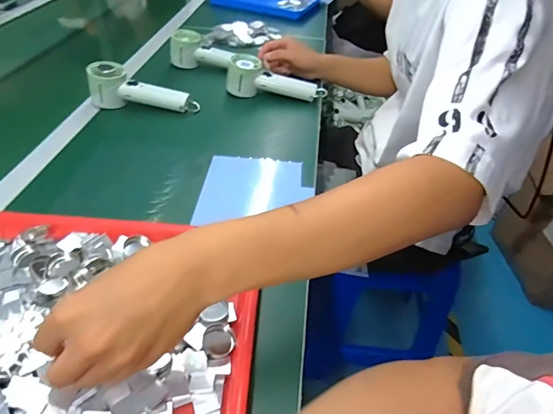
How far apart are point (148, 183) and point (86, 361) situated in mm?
537

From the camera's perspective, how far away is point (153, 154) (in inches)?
29.18

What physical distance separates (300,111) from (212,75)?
8.43 inches

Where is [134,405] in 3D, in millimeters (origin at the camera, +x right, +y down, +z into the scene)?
(-117, 164, 313)

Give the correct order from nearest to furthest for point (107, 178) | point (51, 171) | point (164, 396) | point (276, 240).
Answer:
point (276, 240) < point (164, 396) < point (51, 171) < point (107, 178)

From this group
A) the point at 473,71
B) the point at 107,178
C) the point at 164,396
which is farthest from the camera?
the point at 107,178

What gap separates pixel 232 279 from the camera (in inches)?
11.09

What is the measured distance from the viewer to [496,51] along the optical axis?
361mm

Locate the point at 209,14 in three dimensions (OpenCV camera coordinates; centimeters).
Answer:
(-22.0, -62.7, 123.4)

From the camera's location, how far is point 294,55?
0.79 metres

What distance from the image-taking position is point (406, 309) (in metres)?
1.24

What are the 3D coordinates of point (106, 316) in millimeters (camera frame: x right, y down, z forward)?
(-107, 69, 239)

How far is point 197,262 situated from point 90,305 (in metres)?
0.07

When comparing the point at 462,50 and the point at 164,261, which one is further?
the point at 462,50

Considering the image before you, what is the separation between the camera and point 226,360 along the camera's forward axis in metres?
0.35

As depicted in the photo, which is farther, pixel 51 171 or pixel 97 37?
pixel 97 37

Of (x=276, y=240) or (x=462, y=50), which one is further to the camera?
(x=462, y=50)

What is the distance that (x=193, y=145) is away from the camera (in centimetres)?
77.4

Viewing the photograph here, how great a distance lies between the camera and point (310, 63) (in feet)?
2.65

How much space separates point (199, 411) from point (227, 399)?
0.080 feet

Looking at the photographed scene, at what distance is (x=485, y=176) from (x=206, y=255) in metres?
0.25

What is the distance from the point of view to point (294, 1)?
4.081ft

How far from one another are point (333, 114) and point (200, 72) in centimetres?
71.5
